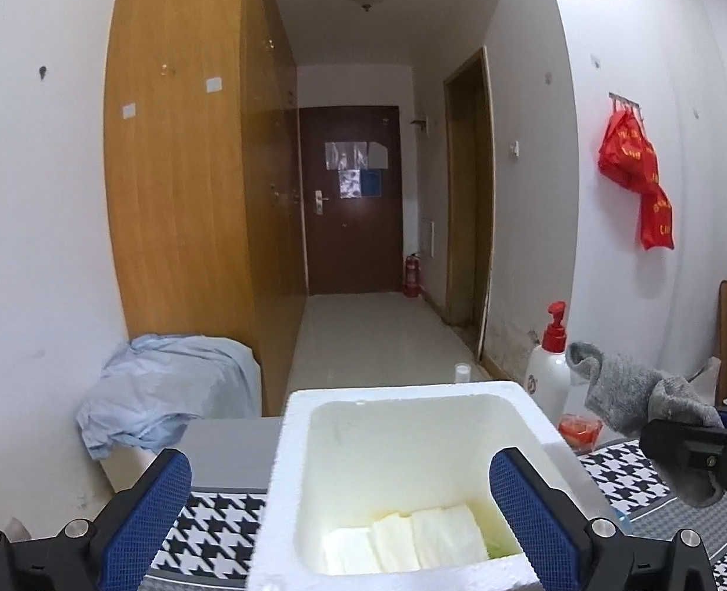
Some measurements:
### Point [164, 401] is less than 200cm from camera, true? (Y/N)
Y.

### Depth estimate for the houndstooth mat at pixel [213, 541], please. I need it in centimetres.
Close to 27.2cm.

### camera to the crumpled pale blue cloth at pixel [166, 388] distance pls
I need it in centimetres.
It's 100.2cm away.

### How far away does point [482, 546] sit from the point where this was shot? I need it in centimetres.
Maybe 22.6cm.

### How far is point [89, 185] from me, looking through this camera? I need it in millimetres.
1019mm, roughly.

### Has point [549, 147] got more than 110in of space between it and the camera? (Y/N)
N.

